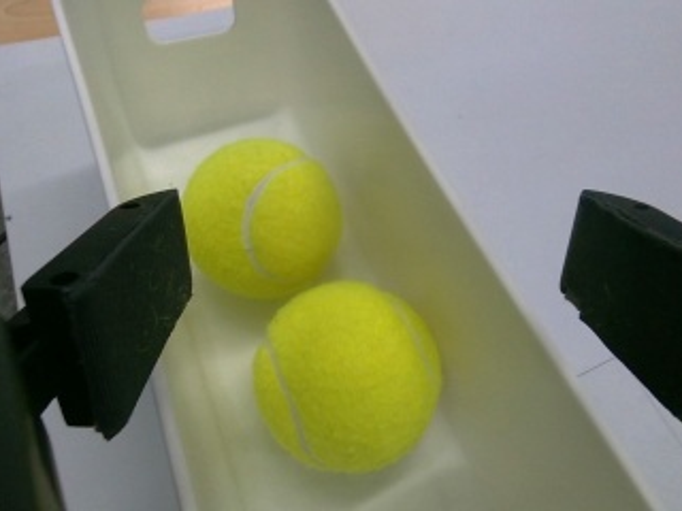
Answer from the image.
Prompt: Estimate depth: the bin wall seen at (x=429, y=245). Measure in mm.
Response: 160

Prompt: Estimate depth: point (x=154, y=262). Measure in mm.
Response: 86

Prompt: Estimate depth: point (x=504, y=135). Measure in mm.
Response: 284

Prompt: Estimate depth: point (x=339, y=118). Measure in mm.
Response: 202

